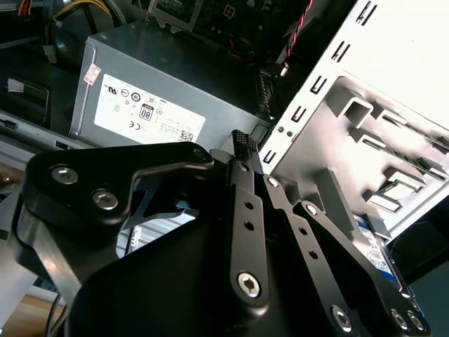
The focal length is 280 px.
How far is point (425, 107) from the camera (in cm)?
35.1
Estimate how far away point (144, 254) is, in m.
0.07
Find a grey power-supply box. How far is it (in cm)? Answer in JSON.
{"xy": [155, 86], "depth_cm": 19.5}
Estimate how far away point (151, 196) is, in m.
0.10
